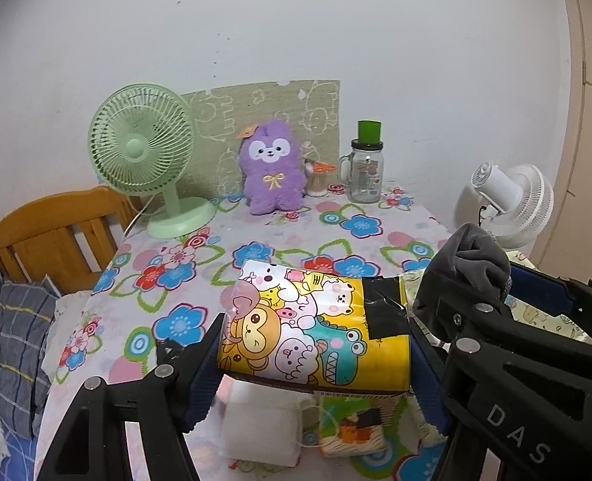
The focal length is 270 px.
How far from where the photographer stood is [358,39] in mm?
514

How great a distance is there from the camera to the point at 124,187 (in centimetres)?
43.0

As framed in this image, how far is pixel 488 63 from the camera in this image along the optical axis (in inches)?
21.17

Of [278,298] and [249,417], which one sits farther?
[249,417]

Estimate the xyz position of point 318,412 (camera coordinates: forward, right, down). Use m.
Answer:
(0.220, 0.019, 0.166)

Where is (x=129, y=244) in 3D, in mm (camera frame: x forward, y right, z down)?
(520, -377, 6)

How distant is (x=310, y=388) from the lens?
87 mm

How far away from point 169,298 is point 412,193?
2.346 ft

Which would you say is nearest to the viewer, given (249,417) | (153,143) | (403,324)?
(403,324)

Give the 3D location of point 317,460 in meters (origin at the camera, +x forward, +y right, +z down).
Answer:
(0.180, 0.015, 0.197)

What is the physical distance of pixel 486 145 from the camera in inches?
27.28

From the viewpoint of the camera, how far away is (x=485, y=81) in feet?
1.88

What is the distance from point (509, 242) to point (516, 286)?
710 mm

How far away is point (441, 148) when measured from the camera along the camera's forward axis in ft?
2.27

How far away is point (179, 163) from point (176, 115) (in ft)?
0.30

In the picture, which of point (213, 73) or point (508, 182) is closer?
point (213, 73)

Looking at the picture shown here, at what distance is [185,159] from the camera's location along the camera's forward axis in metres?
0.45

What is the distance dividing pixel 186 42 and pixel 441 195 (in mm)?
866

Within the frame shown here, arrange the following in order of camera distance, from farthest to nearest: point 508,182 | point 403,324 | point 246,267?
1. point 508,182
2. point 246,267
3. point 403,324

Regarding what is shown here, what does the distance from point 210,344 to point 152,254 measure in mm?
468

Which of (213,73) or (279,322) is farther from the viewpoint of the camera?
(213,73)

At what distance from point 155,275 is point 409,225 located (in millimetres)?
495

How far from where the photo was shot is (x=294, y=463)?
0.17 metres
